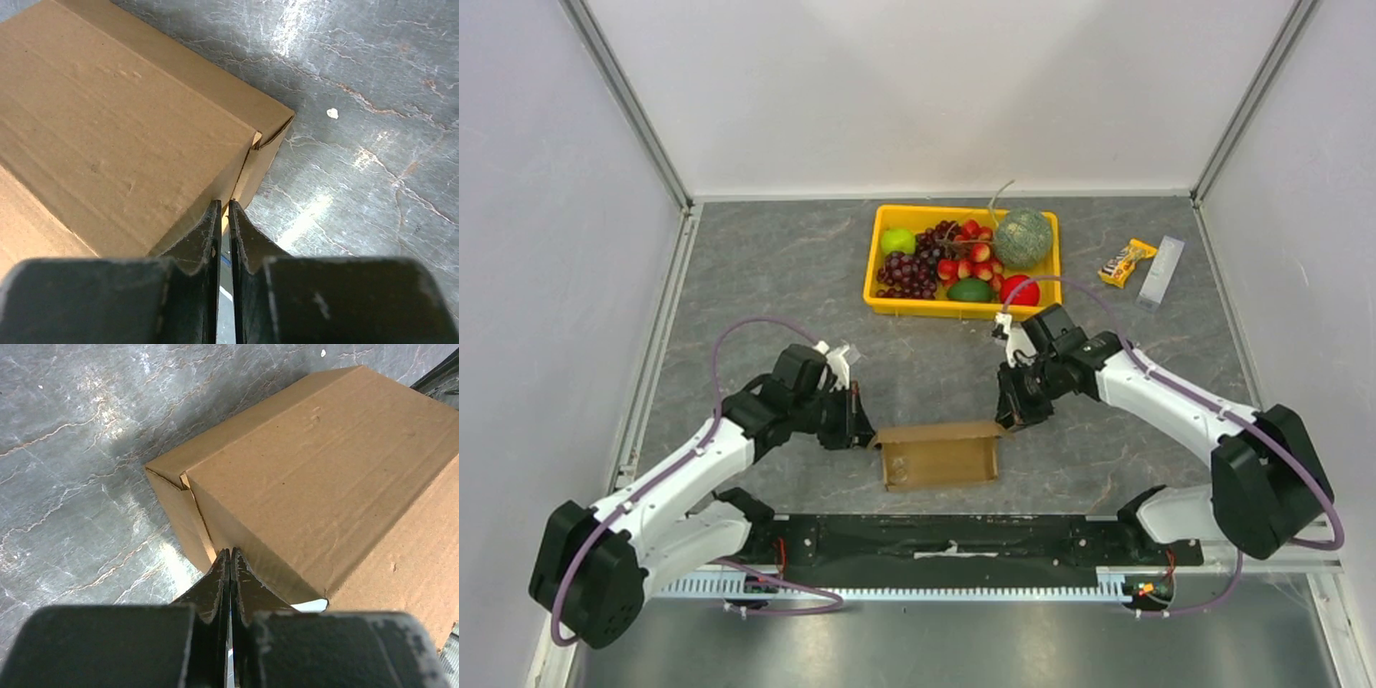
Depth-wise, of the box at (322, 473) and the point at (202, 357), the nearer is the box at (322, 473).
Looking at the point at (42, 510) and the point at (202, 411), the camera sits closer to the point at (42, 510).
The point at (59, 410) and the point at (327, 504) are 0.143 meters apart.
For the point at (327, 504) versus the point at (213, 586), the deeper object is the point at (327, 504).
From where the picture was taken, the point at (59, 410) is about 0.141 meters away.
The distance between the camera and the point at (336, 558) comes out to 0.123 meters.
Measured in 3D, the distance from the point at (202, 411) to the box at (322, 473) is 0.097 meters.
